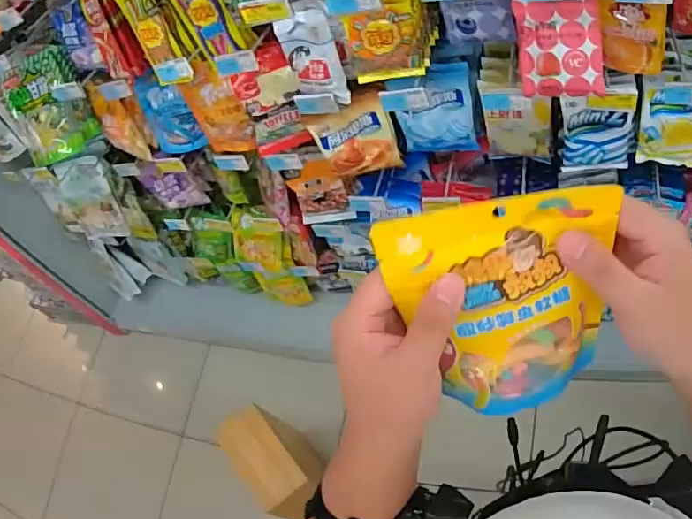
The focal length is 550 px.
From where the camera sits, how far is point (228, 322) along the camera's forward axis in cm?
179.9

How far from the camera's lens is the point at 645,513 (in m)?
0.39

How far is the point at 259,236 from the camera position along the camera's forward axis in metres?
1.47

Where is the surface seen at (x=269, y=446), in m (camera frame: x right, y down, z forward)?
(-0.197, 0.470, 1.305)

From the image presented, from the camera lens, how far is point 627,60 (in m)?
0.75

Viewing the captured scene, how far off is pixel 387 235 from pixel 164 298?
70.27 inches

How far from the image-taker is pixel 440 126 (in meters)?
1.02

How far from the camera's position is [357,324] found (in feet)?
1.02

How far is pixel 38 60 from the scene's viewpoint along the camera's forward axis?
1.03 meters

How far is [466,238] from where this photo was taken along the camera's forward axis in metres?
0.28

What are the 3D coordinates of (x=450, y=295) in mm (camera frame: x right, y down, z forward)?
(57, 20, 293)

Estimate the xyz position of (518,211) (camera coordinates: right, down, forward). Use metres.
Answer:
(0.089, -0.024, 0.272)

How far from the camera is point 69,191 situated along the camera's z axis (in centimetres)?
153.7
